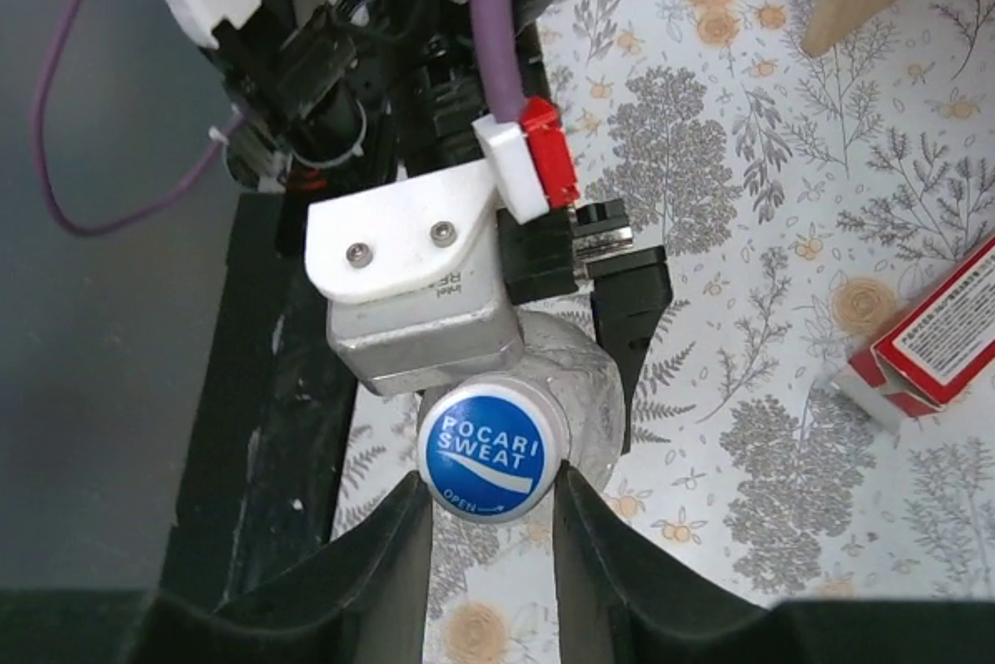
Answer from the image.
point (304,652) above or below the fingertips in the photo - Below.
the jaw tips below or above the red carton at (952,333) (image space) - Below.
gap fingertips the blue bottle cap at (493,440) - 0.021 m.
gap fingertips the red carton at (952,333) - 0.340 m.
